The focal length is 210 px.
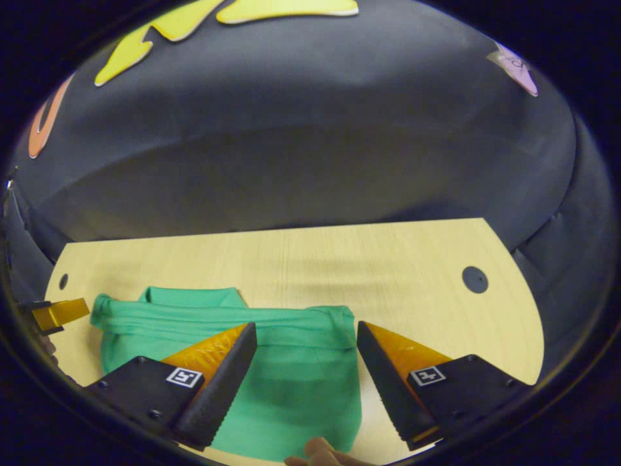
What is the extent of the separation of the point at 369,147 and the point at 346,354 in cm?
26.2

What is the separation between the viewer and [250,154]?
0.717 feet

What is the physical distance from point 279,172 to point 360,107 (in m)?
0.13

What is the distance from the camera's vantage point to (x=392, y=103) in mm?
176

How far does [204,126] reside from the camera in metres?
0.18

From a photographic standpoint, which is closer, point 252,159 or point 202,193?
point 252,159

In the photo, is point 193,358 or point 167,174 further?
point 167,174

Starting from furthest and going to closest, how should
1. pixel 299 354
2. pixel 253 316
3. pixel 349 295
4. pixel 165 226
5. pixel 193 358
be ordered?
pixel 165 226
pixel 349 295
pixel 253 316
pixel 299 354
pixel 193 358

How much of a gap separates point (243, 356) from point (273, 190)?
8.80 inches

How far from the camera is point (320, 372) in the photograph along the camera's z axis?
159 millimetres

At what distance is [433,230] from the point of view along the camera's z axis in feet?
1.05

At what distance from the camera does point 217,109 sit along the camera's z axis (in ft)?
0.55

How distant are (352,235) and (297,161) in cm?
15.3

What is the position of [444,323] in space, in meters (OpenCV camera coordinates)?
(0.169, 0.126, 0.196)

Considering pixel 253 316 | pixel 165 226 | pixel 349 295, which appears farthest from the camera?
pixel 165 226

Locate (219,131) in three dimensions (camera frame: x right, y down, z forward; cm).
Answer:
(-9.9, -12.9, 18.9)

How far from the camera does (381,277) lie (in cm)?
25.7

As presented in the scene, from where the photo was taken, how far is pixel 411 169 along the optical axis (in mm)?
252

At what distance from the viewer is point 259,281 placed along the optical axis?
0.835ft

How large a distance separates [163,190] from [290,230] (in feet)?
0.69

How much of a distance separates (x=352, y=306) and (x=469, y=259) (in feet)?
0.73

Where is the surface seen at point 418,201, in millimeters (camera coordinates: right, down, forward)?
(176, -59, 304)
